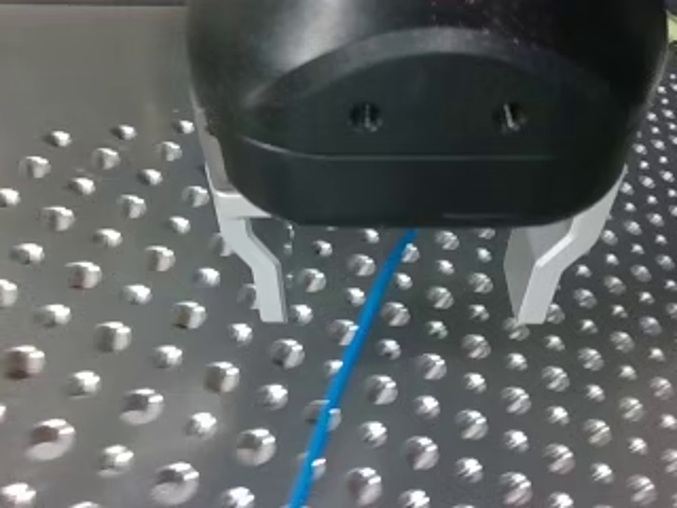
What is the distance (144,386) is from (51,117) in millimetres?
95

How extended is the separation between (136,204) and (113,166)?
0.052 feet

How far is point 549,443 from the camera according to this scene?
0.608 ft

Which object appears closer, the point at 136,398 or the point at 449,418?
the point at 136,398

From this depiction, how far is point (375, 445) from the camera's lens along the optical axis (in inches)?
6.51

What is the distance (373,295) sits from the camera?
0.197 metres

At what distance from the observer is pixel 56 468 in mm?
135

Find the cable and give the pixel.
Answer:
(343, 382)

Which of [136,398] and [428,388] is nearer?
[136,398]

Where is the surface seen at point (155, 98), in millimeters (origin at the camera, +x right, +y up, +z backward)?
(-62, 52, -221)

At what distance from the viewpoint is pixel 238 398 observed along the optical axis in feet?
0.525

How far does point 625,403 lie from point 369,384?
3.59 inches

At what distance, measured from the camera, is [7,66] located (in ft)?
0.678

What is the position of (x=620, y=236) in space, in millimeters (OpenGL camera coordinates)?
(119, 8, -270)

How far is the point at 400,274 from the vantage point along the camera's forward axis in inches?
8.21

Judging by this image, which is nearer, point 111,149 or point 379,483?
point 379,483

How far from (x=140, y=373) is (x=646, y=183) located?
258mm

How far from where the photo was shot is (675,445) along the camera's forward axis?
20.3 cm
